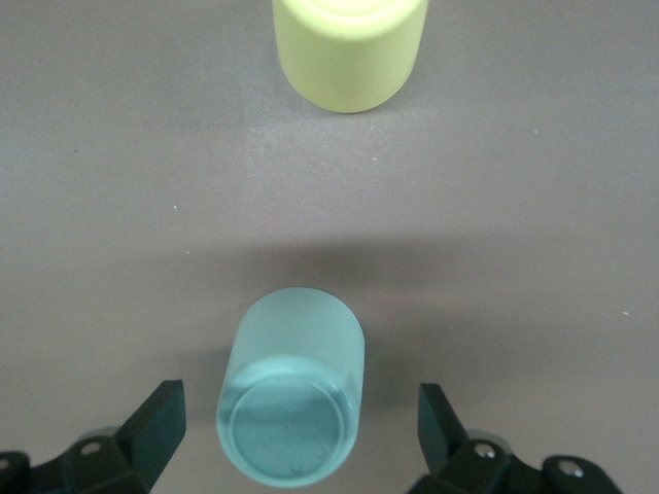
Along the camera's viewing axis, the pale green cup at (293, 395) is 5.9 inches out.
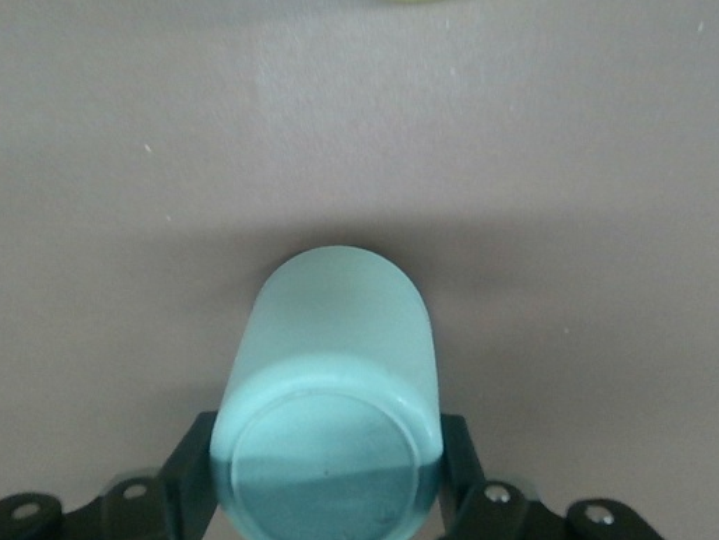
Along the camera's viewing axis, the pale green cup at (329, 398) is 4.9 inches out.
